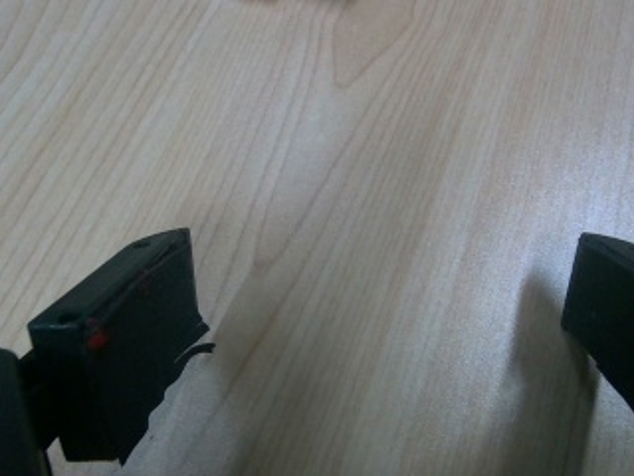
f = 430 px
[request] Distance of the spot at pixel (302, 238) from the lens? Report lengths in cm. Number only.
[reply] 11.2
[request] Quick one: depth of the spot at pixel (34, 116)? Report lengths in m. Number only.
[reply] 0.139
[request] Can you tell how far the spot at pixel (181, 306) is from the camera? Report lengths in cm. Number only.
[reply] 8.6
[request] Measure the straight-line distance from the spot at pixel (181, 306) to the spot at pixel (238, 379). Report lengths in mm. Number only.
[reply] 26
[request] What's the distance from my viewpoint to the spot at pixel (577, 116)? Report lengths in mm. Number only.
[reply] 115
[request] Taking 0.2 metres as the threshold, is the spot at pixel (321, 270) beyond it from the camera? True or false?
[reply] false
